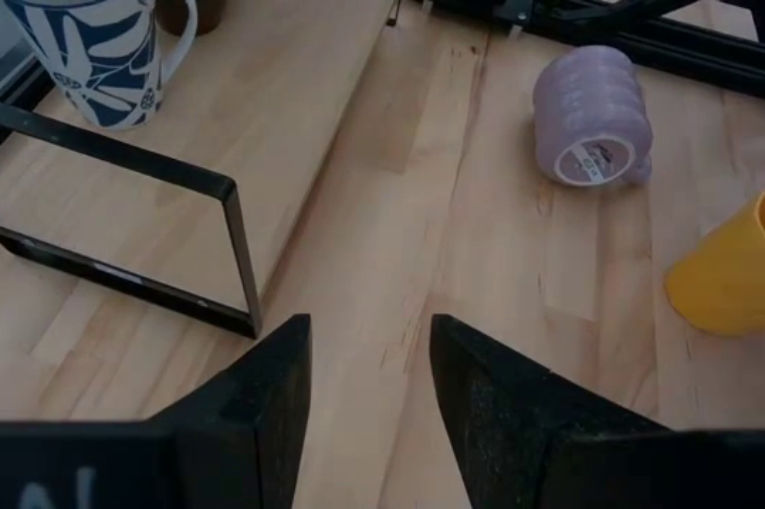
<question>how much to nudge the hand left or right for the white blue-patterned mug at (92, 36)
Reply in plain English.</question>
<answer>Measured sideways from the fingers, the position of the white blue-patterned mug at (92, 36) is 0.159 m to the left.</answer>
<question>how much to nudge the hand left or right for the black-framed rack at (132, 158)
Reply in plain English.</question>
<answer>Measured sideways from the fingers, the position of the black-framed rack at (132, 158) is 0.090 m to the left.</answer>
<question>How much up or down, in gripper terms, separates the jaws' aim from the white blue-patterned mug at (92, 36)? Reply in plain English.</question>
<answer>In the end effector frame, the vertical misalignment between the approach axis and the white blue-patterned mug at (92, 36) is 0.089 m up.</answer>
<question>Work out how far the white blue-patterned mug at (92, 36) is from the camera's viewpoint. Reply in plain English.</question>
<answer>The white blue-patterned mug at (92, 36) lies at roughly 0.277 m from the camera.</answer>
